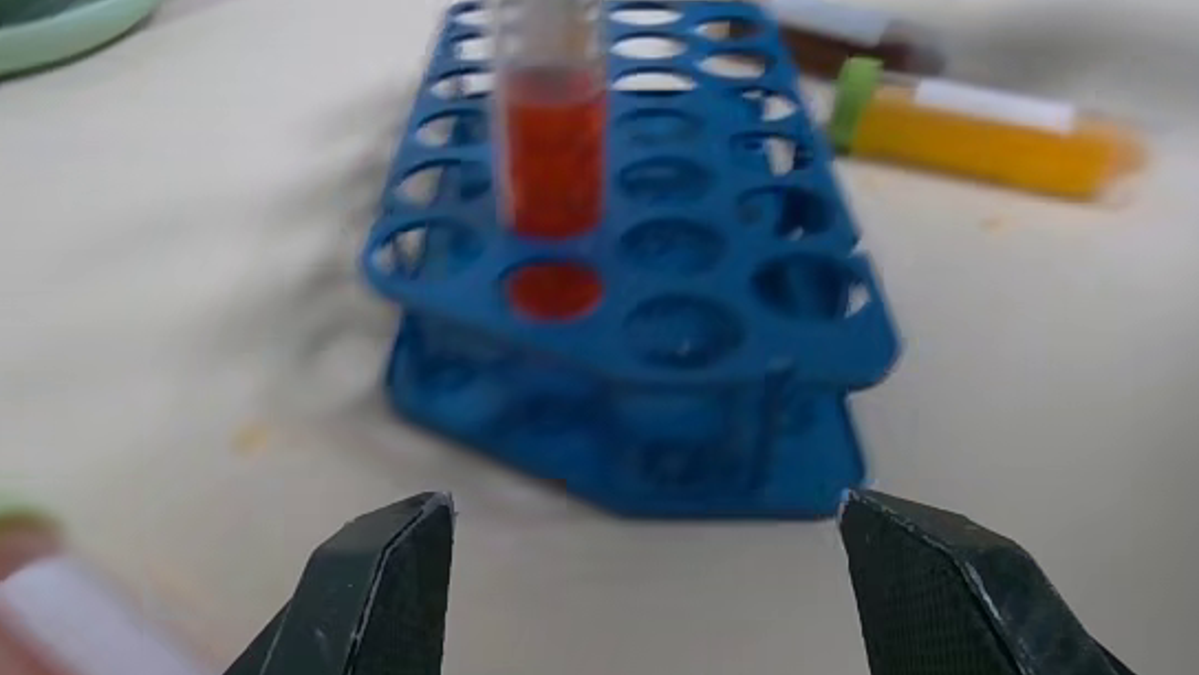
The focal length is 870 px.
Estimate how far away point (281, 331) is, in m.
0.27
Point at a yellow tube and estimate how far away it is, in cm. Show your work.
Pixel: (995, 135)
Edges: (835, 101), (1134, 167)
Apparent size = √((1134 − 835)² + (167 − 101)²) = 306 px
Real size ≈ 11.2 cm
Distance from the camera = focal length × real size ÷ apparent size = 870 × 11.2 ÷ 306 = 31.8 cm
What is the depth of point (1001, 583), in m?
0.07
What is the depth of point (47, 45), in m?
0.42
